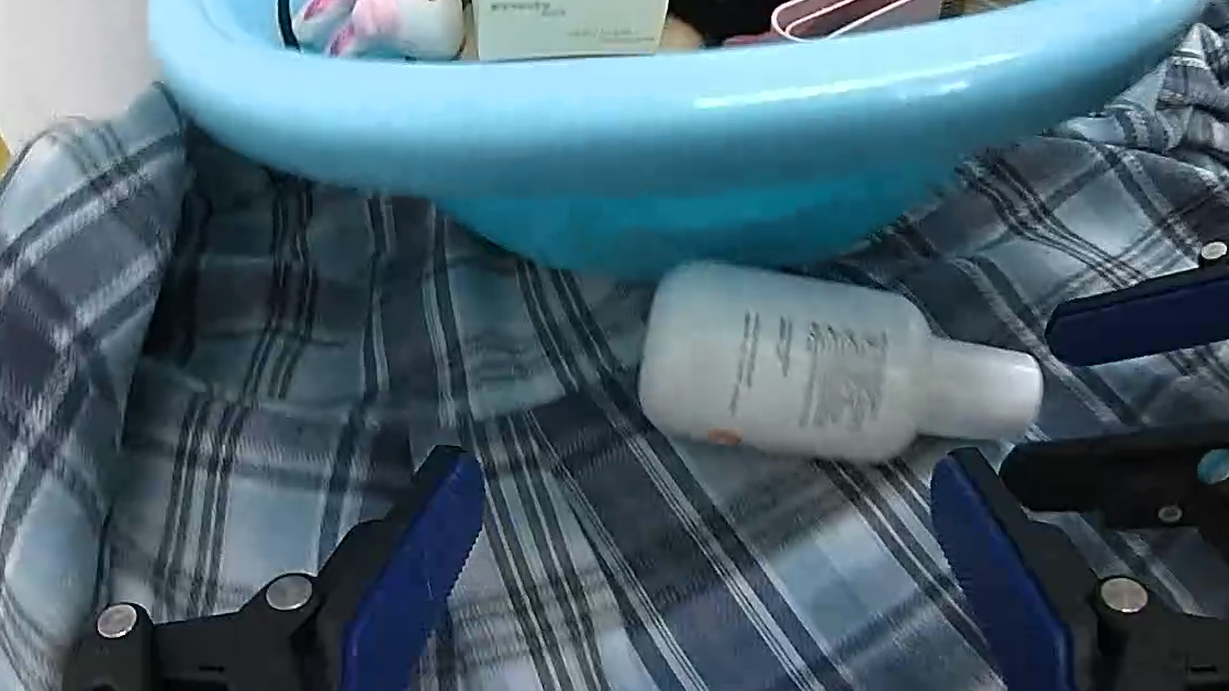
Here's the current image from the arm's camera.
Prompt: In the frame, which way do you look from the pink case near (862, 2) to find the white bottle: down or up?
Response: down

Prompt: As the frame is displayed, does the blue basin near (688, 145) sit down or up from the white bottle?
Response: up

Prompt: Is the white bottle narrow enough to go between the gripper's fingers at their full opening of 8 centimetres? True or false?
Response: true

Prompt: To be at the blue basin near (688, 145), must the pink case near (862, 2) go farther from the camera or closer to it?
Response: closer

